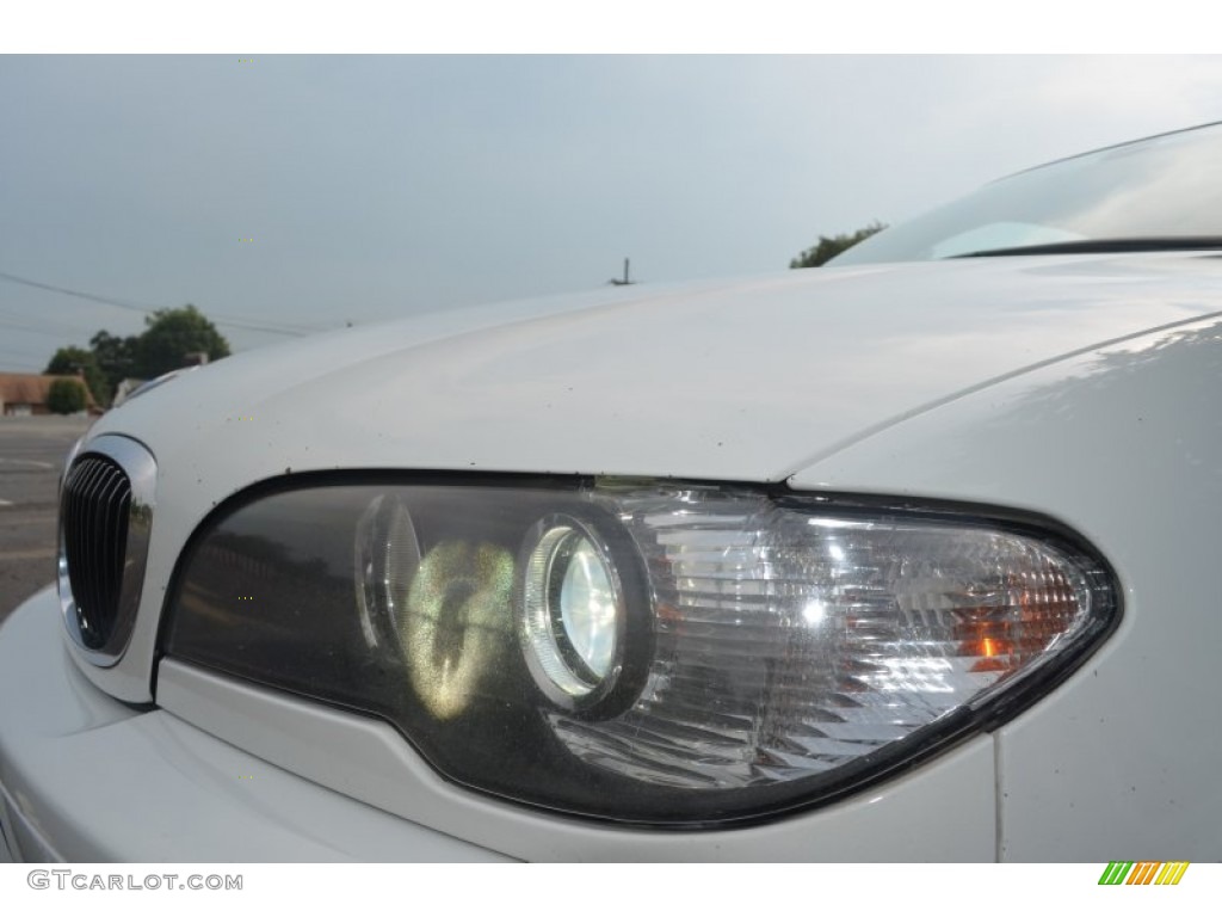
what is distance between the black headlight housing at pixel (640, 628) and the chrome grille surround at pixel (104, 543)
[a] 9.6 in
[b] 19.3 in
[b] 19.3 in
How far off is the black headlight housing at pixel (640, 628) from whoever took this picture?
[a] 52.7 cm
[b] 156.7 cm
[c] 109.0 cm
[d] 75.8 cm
[d] 75.8 cm
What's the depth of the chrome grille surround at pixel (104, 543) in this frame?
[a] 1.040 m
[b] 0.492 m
[a] 1.040 m
